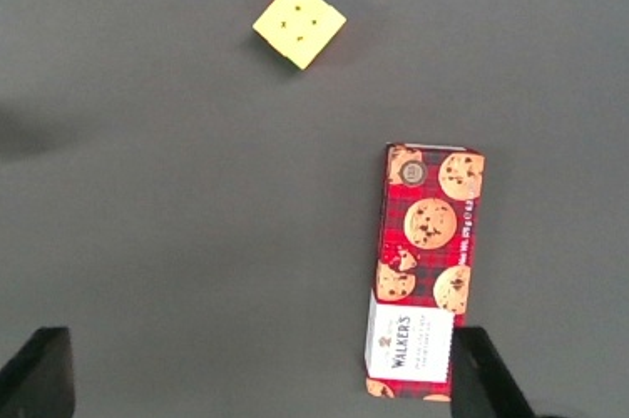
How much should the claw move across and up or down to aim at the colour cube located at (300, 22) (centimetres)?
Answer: right by 1 / up by 8
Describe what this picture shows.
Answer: A red tartan Walker's box with pictures of chocolate chip cookies and a yellow block with small holes lie on a grey surface, with dark gripper fingers at the bottom edge.
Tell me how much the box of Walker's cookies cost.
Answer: I can't tell the price of the box from the photo.
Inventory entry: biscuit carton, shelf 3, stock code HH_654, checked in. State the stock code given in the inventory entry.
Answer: HH_654
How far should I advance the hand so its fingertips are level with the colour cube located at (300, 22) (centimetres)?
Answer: 40
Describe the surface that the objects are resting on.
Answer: They are resting on a plain, smooth grey surface.
